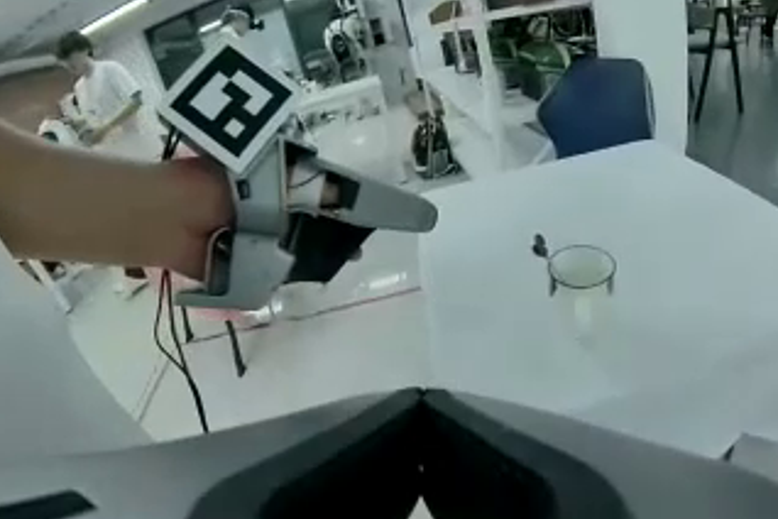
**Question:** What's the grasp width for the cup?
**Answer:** I'd put it at 7 centimetres.

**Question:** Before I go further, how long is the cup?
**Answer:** I'd say 11 centimetres.

